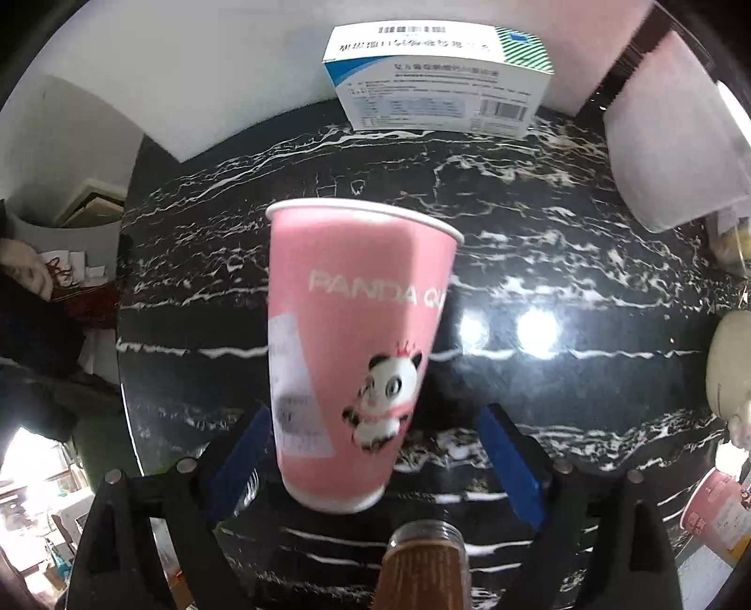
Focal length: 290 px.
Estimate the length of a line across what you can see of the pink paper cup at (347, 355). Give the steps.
True span ≈ 6.4 cm
Edges: (268, 333), (423, 377)
Apparent span = √((423 - 268)² + (377 - 333)²) = 161 px
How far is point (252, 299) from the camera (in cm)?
18.7
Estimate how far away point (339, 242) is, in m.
0.087
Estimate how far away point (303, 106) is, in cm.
17.6
